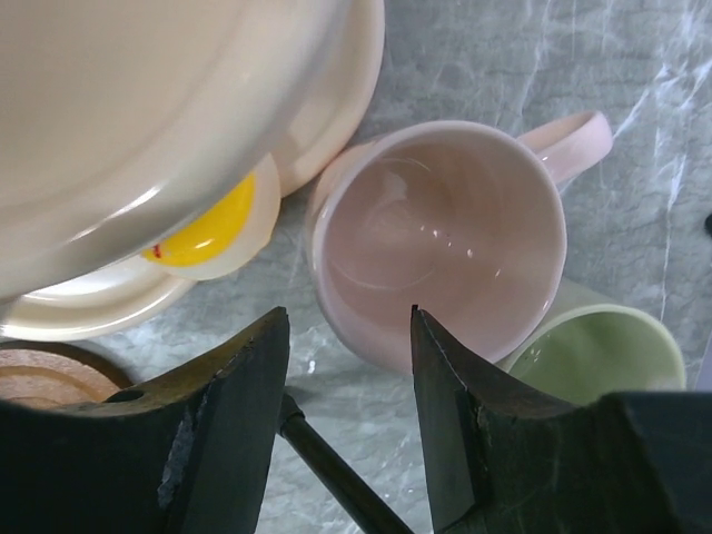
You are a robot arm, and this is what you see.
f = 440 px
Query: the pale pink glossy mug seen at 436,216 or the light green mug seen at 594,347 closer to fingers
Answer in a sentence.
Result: The pale pink glossy mug, it's closer.
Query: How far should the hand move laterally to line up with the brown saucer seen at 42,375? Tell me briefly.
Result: 14.9 cm left, more or less.
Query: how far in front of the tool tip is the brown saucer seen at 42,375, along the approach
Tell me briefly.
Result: Roughly 0.9 cm.
